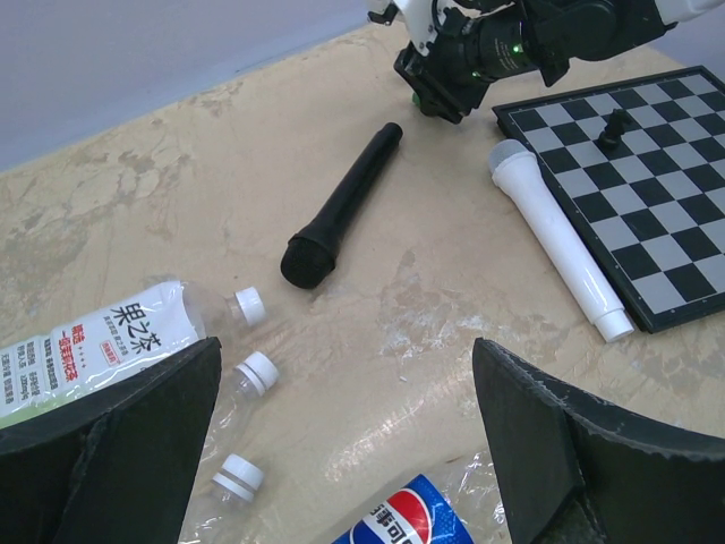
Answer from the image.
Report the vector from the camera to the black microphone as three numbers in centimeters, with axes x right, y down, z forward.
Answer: -5.0, -2.4, 39.6
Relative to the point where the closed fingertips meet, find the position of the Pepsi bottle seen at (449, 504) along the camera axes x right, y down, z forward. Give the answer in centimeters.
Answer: 5.9, 12.3, 13.4
